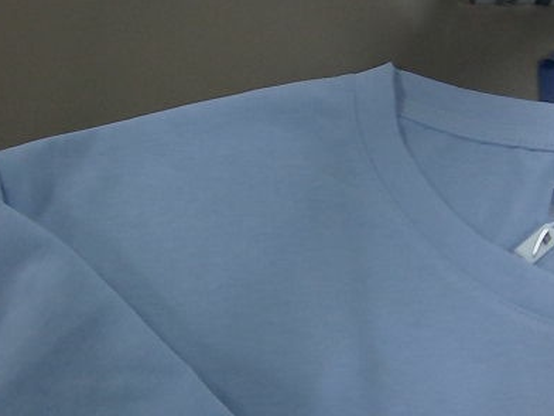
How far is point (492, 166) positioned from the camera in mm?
267

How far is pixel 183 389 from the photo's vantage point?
213 millimetres

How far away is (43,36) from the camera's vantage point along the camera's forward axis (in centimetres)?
28.8

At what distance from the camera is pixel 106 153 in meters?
0.261

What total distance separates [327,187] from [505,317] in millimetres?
81

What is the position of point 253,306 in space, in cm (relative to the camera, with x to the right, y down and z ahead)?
(-0.8, 3.5, 23.5)

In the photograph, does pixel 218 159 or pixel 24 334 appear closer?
pixel 24 334

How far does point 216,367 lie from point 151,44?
14.7 centimetres

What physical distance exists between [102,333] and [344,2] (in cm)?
18.5

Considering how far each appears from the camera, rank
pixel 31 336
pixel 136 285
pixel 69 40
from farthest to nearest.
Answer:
1. pixel 69 40
2. pixel 136 285
3. pixel 31 336

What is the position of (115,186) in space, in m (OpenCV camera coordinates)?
(-0.063, -0.009, 0.255)

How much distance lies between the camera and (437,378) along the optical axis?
8.87 inches

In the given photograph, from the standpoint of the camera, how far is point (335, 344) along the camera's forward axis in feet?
0.752

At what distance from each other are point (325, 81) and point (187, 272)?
10.4 cm

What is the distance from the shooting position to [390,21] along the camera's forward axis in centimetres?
30.1

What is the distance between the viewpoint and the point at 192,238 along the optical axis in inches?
9.68

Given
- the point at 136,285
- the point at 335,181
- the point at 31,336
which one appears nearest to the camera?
the point at 31,336

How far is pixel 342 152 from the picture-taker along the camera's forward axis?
0.267 m

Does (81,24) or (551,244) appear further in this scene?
(81,24)

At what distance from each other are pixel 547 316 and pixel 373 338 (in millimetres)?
64

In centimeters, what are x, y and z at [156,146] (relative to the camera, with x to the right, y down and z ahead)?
(-4.9, -2.5, 26.4)

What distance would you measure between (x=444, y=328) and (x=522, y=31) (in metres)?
0.148

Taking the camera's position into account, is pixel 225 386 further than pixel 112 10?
No
